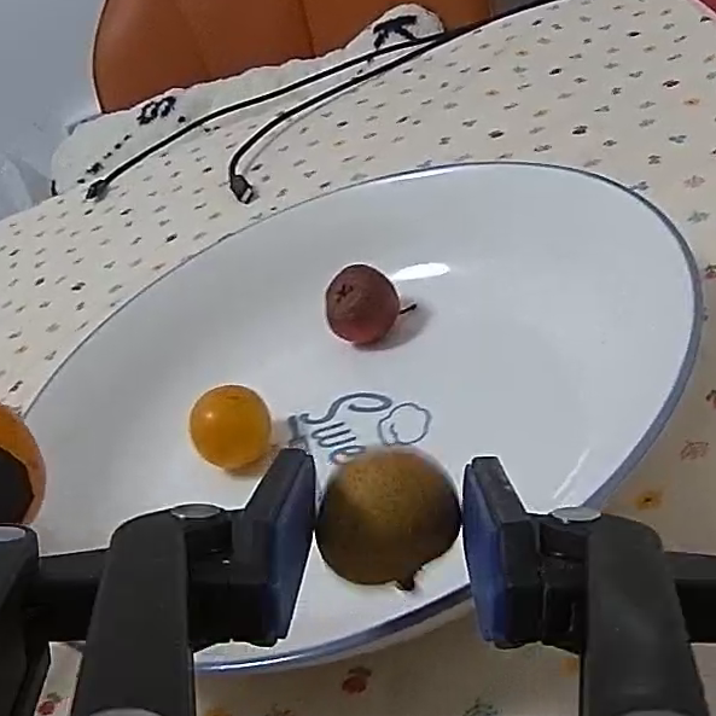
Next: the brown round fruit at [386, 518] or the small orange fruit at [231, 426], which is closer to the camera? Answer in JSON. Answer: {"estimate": "brown round fruit"}
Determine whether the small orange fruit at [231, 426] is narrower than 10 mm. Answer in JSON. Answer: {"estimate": false}
